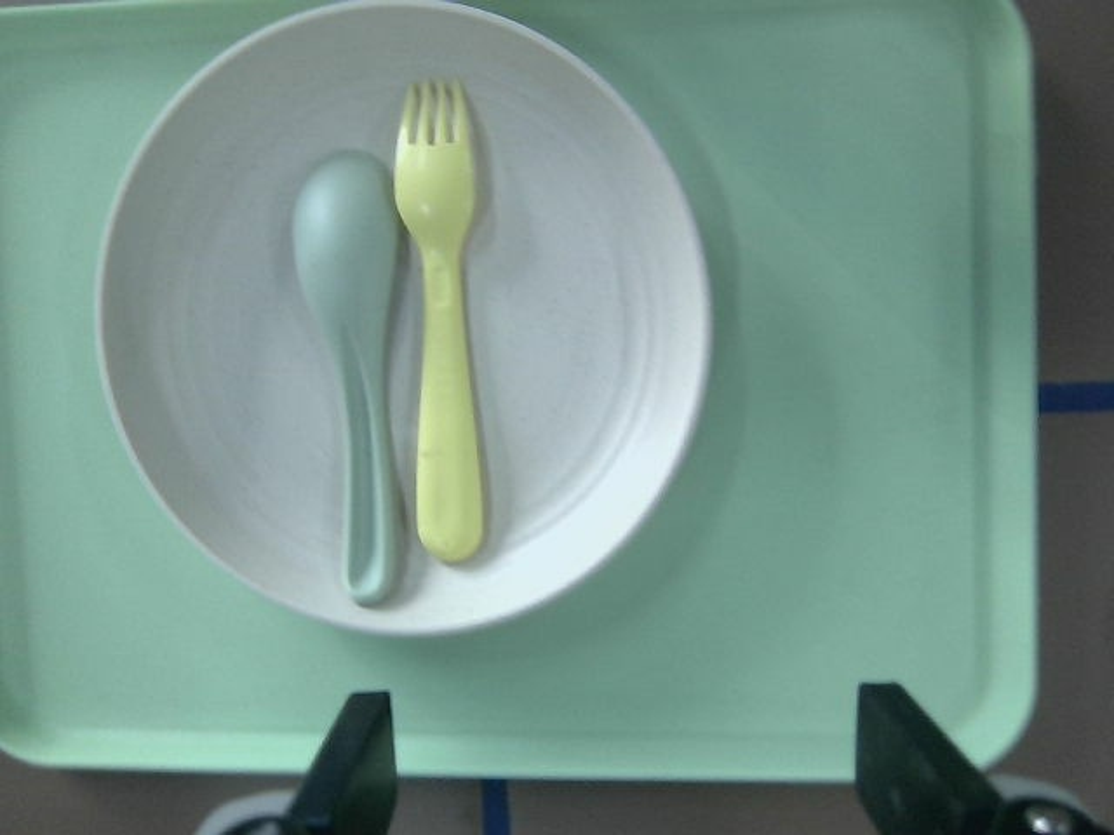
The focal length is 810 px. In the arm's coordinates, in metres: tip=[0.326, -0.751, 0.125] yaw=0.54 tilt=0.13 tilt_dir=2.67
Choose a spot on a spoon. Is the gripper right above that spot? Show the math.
Spoon: pixel (345, 225)
Going straight down, the gripper lands at: (623, 590)
Offset right in the image ≈ -0.085 m
Offset up in the image ≈ 0.122 m
Image right, in the arm's axes = (cos(yaw), sin(yaw)) = (cos(0.54), sin(0.54)) = (0.858, 0.514)
Image up, in the arm's axes = (-sin(yaw), cos(yaw)) = (-0.514, 0.858)
Move = offset right × image right + offset up × image up = -0.085 × (0.858, 0.514) + 0.122 × (-0.514, 0.858) = (-0.136, 0.061) m
Target = tip + move = (0.326, -0.751) + (-0.136, 0.061) = (0.190, -0.690) m
Length of the move = √((-0.136)² + 0.061²) = 0.149 m
Lined up (within 0.02 m)? 0.149 ≥ 0.02, so no
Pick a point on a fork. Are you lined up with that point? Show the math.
Fork: pixel (436, 169)
Going straight down, the gripper lands at: (623, 590)
Offset right in the image ≈ -0.056 m
Offset up in the image ≈ 0.138 m
Image right, in the arm's axes = (cos(yaw), sin(yaw)) = (cos(0.54), sin(0.54)) = (0.858, 0.514)
Image up, in the arm's axes = (-sin(yaw), cos(yaw)) = (-0.514, 0.858)
Move = offset right × image right + offset up × image up = -0.056 × (0.858, 0.514) + 0.138 × (-0.514, 0.858) = (-0.119, 0.090) m
Target = tip + move = (0.326, -0.751) + (-0.119, 0.090) = (0.207, -0.661) m
Length of the move = √((-0.119)² + 0.090²) = 0.149 m
Lined up (within 0.02 m)? 0.149 ≥ 0.02, so no
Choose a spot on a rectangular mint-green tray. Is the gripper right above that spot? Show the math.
Rectangular mint-green tray: pixel (841, 538)
Going straight down, the gripper lands at: (623, 590)
Offset right in the image ≈ 0.073 m
Offset up in the image ≈ 0.017 m
Image right, in the arm's axes = (cos(yaw), sin(yaw)) = (cos(0.54), sin(0.54)) = (0.858, 0.514)
Image up, in the arm's axes = (-sin(yaw), cos(yaw)) = (-0.514, 0.858)
Move = offset right × image right + offset up × image up = 0.073 × (0.858, 0.514) + 0.017 × (-0.514, 0.858) = (0.054, 0.052) m
Target = tip + move = (0.326, -0.751) + (0.054, 0.052) = (0.380, -0.699) m
Length of the move = √(0.054² + 0.052²) = 0.075 m
Lined up (within 0.02 m)? 0.075 ≥ 0.02, so no
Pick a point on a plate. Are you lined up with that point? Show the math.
Plate: pixel (585, 279)
Going straight down, the gripper lands at: (623, 590)
Offset right in the image ≈ -0.010 m
Offset up in the image ≈ 0.105 m
Image right, in the arm's axes = (cos(yaw), sin(yaw)) = (cos(0.54), sin(0.54)) = (0.858, 0.514)
Image up, in the arm's axes = (-sin(yaw), cos(yaw)) = (-0.514, 0.858)
Move = offset right × image right + offset up × image up = -0.010 × (0.858, 0.514) + 0.105 × (-0.514, 0.858) = (-0.063, 0.085) m
Target = tip + move = (0.326, -0.751) + (-0.063, 0.085) = (0.263, -0.666) m
Length of the move = √((-0.063)² + 0.085²) = 0.106 m
Lined up (within 0.02 m)? 0.106 ≥ 0.02, so no
